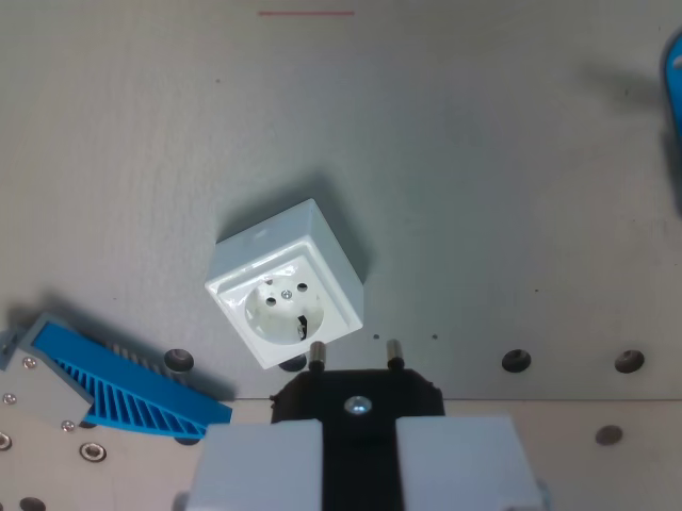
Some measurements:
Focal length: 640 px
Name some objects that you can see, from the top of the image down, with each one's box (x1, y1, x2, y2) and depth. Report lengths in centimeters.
- white power socket: [206, 199, 363, 368], 32.9 cm
- blue plastic part: [33, 324, 231, 439], 37.5 cm

